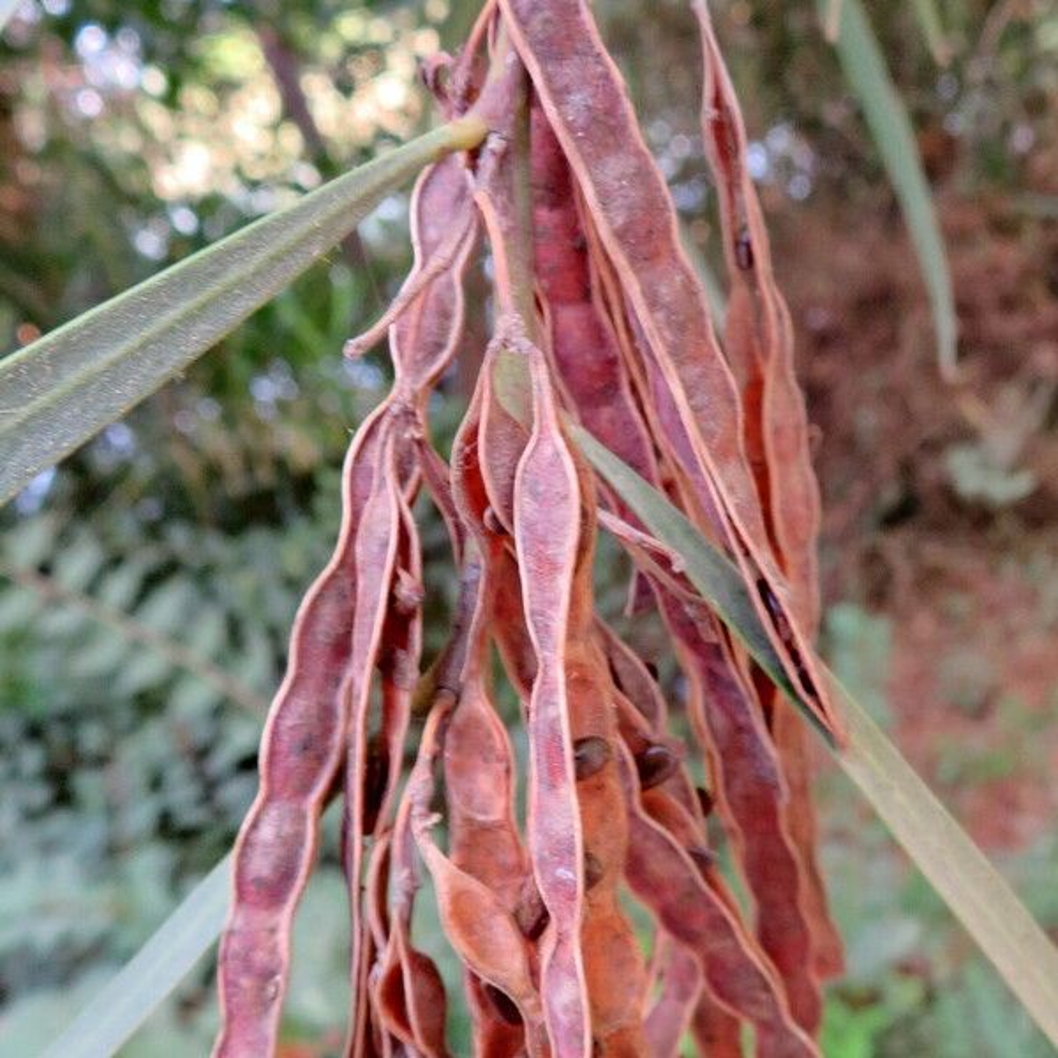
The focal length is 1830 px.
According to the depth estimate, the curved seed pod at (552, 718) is 0.194 m from the camera.
